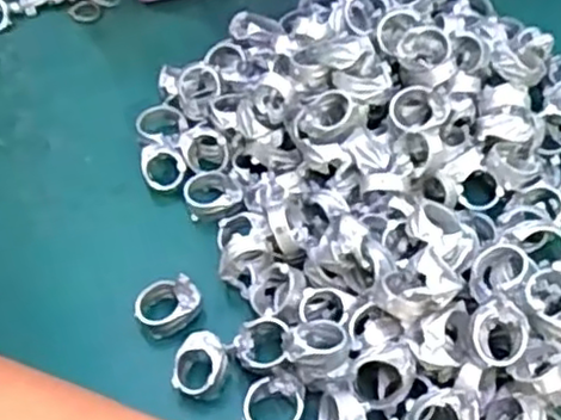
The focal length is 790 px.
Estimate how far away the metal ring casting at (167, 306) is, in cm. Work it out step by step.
Opposite edges: (133, 308), (202, 307)
Actual size ≈ 3.1 cm
Apparent size = √((202 − 133)² + (308 − 307)²) = 69 px
Distance from the camera = focal length × actual size / apparent size = 790 × 3.1 / 69 = 35.5 cm
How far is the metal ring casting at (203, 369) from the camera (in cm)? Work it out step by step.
Opposite edges: (200, 329), (200, 400)
Actual size ≈ 3.1 cm
Apparent size = 400 − 329 = 71 px
Distance from the camera = focal length × actual size / apparent size = 790 × 3.1 / 71 = 34.5 cm
